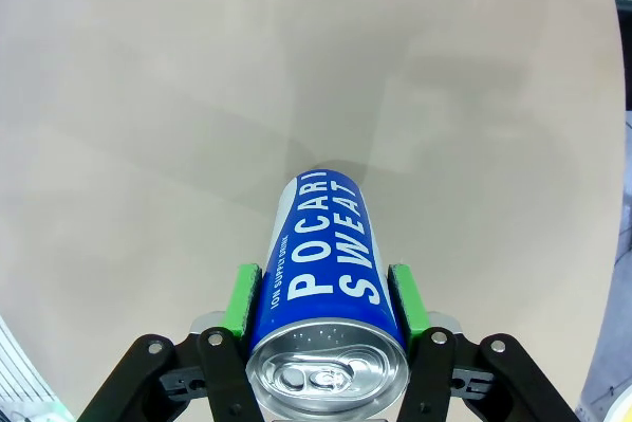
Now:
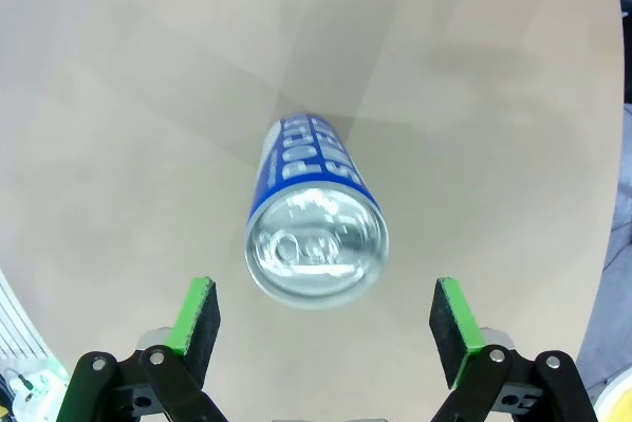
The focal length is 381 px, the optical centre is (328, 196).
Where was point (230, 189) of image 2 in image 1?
[242, 241]
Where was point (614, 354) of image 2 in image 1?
[619, 361]
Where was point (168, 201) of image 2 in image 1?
[178, 254]
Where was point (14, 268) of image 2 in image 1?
[18, 320]
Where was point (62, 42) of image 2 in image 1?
[58, 91]
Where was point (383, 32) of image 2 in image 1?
[392, 73]
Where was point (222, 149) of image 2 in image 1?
[232, 200]
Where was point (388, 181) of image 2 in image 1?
[402, 224]
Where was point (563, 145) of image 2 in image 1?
[571, 174]
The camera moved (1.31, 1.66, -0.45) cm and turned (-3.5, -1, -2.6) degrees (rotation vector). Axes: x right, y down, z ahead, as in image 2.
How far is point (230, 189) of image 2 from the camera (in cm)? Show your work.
Same point in image 1: (242, 241)
Lens distortion: small
With the camera's turn undone = (242, 241) rotated by (3.5, 1, 2.6) degrees = (248, 214)
Disparity in y = 214 − 189 = 25 px
Pixels from centre = 214 − 196 = 18 px
Depth = (focal length × move down − pixels from centre × move ahead) / disparity = (381 × 1.66 − 18 × (-0.45)) / 25 = (632.46 − (-8.1)) / 25 = 640.56 / 25 = 25.6 cm
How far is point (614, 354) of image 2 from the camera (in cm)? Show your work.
Same point in image 1: (619, 361)
Lens distortion: too large to triangulate
Depth by eye ≈ 186.4 cm
